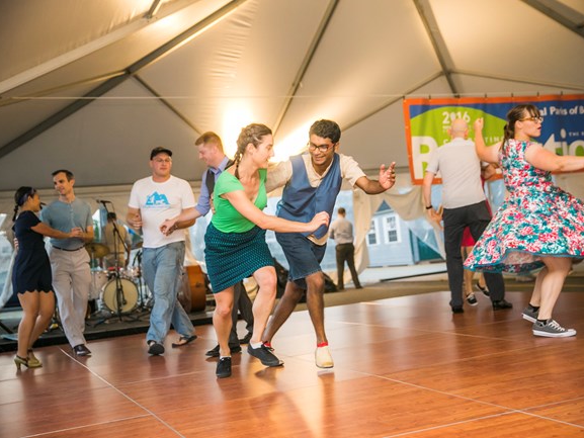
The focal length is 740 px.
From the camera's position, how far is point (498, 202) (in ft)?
50.8

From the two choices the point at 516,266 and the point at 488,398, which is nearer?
the point at 488,398

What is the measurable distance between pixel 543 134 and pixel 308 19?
155 inches

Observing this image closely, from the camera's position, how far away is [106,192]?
12903mm

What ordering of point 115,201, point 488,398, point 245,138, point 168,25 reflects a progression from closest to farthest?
point 488,398
point 245,138
point 168,25
point 115,201

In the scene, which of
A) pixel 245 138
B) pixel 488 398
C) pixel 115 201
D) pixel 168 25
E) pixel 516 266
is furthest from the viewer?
pixel 115 201

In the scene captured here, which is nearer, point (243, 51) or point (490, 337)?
point (490, 337)

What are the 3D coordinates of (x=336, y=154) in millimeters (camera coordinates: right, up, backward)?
(274, 398, -4523)

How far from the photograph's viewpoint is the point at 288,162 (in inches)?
177

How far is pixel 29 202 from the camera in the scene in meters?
6.04

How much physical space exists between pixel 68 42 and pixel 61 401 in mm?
4941

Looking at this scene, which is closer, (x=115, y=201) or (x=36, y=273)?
(x=36, y=273)

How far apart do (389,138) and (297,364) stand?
9994mm

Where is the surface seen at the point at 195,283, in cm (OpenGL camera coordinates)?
(-145, -98, -1113)

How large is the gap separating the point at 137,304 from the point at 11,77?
16.0ft

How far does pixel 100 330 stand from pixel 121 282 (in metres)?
2.29

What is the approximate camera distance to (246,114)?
12.7 metres

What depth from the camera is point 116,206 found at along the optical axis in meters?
13.0

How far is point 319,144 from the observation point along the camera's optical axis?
4.23m

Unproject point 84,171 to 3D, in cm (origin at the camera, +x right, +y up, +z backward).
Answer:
(-353, 81, -1260)

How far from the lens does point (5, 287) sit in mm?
13473

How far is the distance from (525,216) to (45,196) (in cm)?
951

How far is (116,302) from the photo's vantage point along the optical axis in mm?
11180
